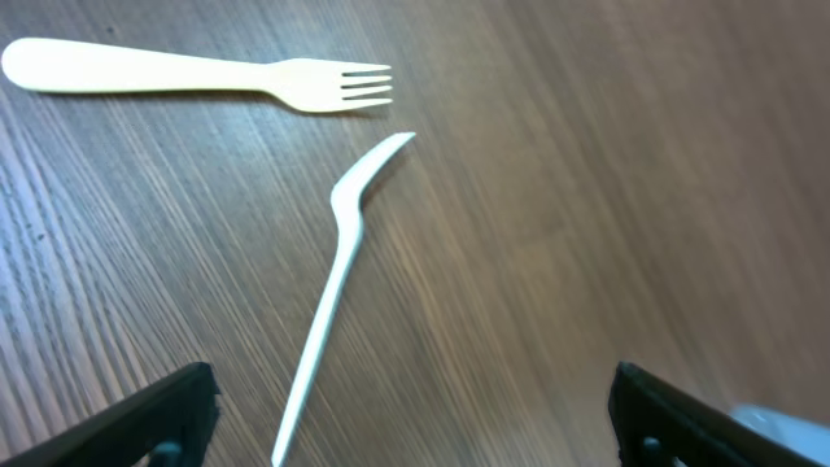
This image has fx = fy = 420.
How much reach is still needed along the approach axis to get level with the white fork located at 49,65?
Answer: Around 4.7 inches forward.
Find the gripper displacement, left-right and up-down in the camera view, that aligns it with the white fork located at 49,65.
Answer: Correction is 6.1 inches left and 2.3 inches up.
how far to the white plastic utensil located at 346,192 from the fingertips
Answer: About 5.1 inches.
